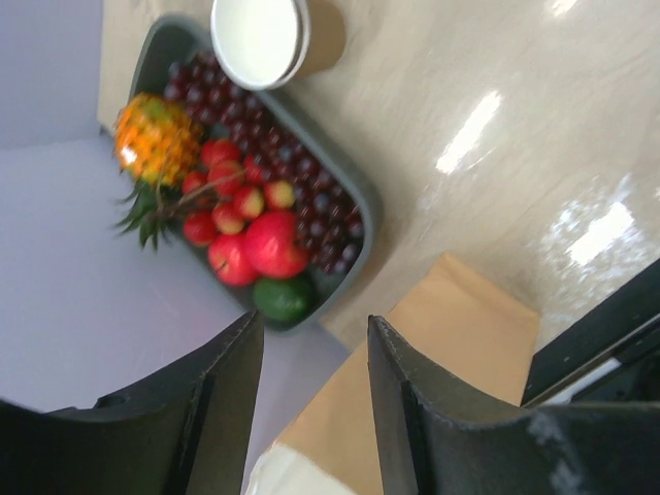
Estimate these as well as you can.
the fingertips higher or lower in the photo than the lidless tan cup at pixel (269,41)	Lower.
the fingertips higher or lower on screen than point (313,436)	Higher.
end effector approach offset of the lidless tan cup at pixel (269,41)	25.4 cm.
